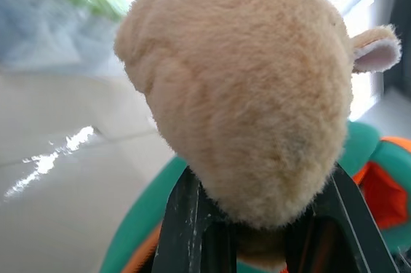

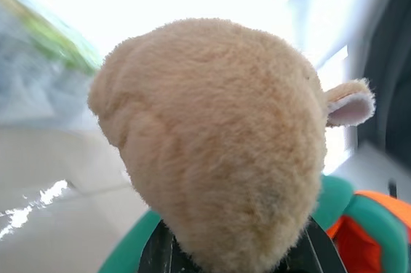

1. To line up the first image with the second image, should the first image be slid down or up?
down
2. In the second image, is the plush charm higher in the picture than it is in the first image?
no
